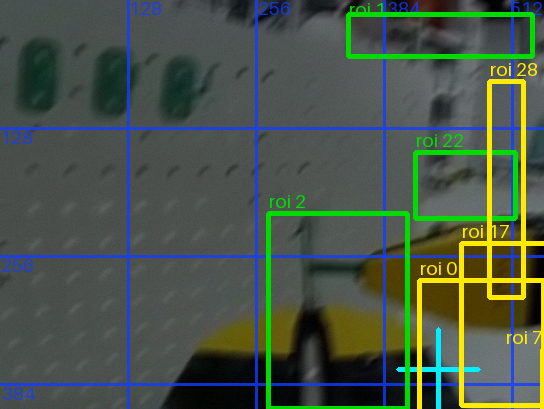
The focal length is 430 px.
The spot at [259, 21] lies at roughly 3.04 meters from the camera.
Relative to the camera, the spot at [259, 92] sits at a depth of 0.34 meters.
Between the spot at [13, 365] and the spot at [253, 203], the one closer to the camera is the spot at [13, 365].
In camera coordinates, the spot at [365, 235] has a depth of 0.48 meters.
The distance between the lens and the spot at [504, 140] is 4.54 meters.
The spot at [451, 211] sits 1.32 meters from the camera.
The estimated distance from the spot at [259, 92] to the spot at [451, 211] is 1.15 meters.
